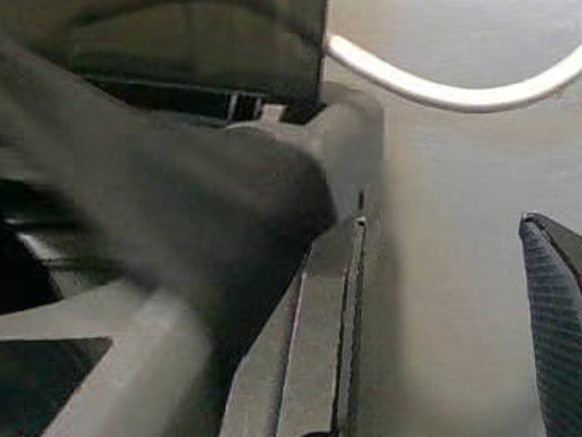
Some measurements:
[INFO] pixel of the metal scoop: Not in this picture.
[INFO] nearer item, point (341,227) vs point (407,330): Point (341,227).
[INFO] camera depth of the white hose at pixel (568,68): 16.8 in.
